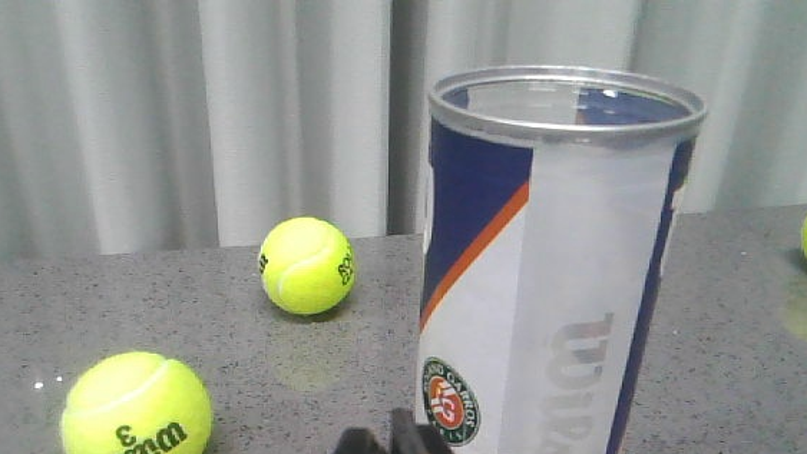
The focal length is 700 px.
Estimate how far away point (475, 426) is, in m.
0.218
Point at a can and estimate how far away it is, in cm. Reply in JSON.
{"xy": [559, 163], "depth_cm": 17.2}
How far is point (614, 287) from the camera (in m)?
0.189
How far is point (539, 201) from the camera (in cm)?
17.7
